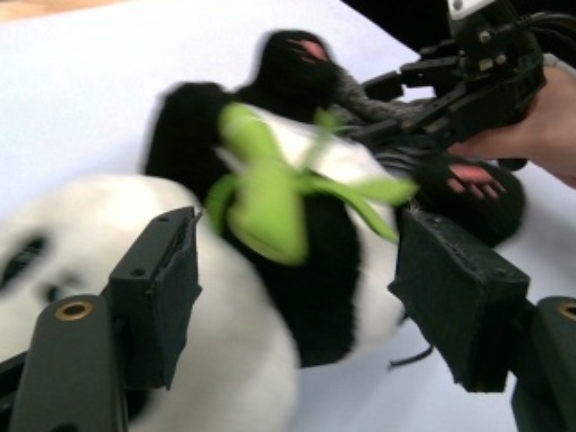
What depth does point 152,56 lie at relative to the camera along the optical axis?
350mm

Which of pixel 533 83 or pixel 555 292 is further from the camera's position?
pixel 555 292

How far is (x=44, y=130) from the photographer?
0.27 metres

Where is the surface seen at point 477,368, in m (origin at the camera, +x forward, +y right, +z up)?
(0.075, 0.035, -0.029)

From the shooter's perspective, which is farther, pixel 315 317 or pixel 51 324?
pixel 315 317

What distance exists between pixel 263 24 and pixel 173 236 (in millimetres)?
424

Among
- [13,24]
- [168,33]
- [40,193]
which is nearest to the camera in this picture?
[40,193]

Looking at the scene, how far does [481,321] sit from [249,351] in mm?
81

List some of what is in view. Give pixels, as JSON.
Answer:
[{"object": "green ribbon", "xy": [270, 193]}]

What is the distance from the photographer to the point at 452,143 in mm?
281

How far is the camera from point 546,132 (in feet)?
0.91

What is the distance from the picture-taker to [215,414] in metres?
0.12

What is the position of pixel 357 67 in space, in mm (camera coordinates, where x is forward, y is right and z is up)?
(450, 78, 169)

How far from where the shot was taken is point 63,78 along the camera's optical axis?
300 mm

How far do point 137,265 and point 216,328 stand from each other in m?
0.05

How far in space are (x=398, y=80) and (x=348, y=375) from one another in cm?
24.6

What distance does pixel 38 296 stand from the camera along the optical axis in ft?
0.32

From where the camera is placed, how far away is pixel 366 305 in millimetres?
160
